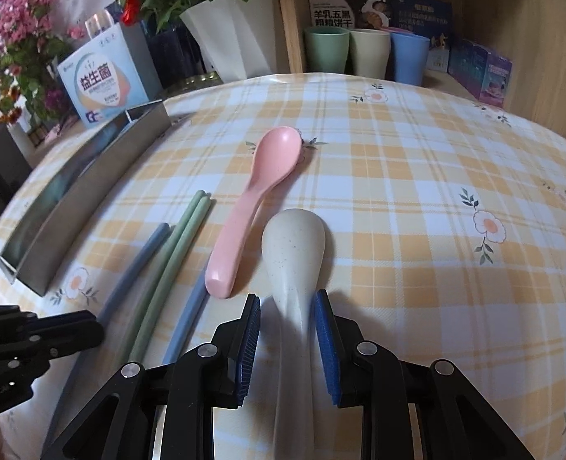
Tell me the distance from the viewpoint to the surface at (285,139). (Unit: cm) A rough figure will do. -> From the lens, the surface at (285,139) is about 20 cm away.
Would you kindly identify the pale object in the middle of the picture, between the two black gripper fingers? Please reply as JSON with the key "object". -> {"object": "spoon"}
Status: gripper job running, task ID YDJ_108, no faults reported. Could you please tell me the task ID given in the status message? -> The task ID is YDJ_108.
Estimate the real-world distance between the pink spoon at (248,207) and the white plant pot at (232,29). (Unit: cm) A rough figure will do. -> The white plant pot at (232,29) lies at a distance from the pink spoon at (248,207) of about 31 cm.
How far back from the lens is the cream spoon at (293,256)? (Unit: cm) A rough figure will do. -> The cream spoon at (293,256) sits 13 cm from the camera.
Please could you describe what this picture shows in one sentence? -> A black robotic gripper is positioned over a pale spoon on a checked, flowered cloth, with a pink spoon, blue and green sticks and a grey tray nearby, and cups, boxes and flowers in the background.
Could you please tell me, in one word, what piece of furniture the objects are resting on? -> Table
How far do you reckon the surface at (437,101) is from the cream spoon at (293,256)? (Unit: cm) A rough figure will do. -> Measured in 3D, the distance from the surface at (437,101) to the cream spoon at (293,256) is 32 cm.
